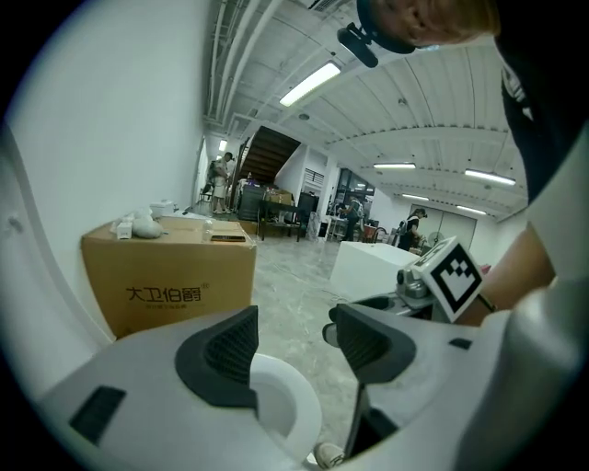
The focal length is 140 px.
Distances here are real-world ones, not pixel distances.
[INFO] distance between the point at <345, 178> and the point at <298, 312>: 525 cm
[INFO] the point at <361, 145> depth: 329 cm
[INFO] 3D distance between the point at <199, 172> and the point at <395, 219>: 751 cm
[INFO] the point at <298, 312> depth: 112 cm
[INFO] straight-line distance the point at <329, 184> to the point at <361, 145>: 149 cm
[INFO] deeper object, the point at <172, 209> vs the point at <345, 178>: the point at <345, 178>
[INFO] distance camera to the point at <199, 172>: 364 cm
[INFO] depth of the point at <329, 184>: 418 cm
